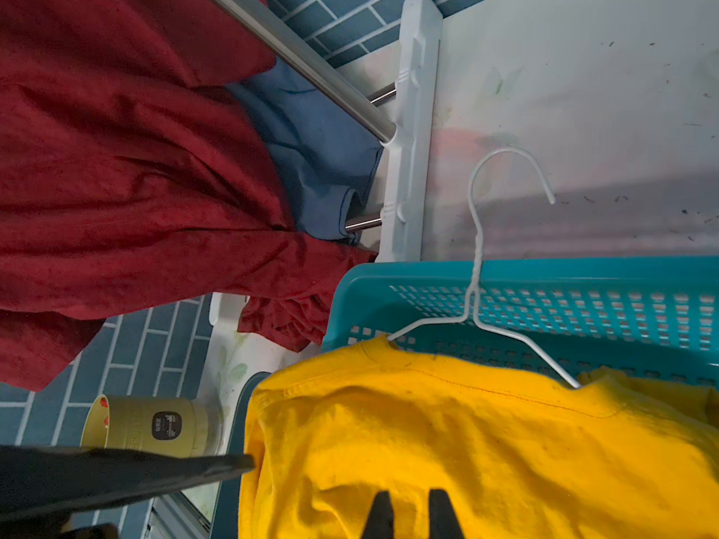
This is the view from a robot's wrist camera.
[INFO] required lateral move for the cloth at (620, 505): Right.
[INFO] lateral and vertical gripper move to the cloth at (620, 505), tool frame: 0.108 metres to the right; 0.084 metres down.
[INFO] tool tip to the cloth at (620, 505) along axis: 0.061 metres.
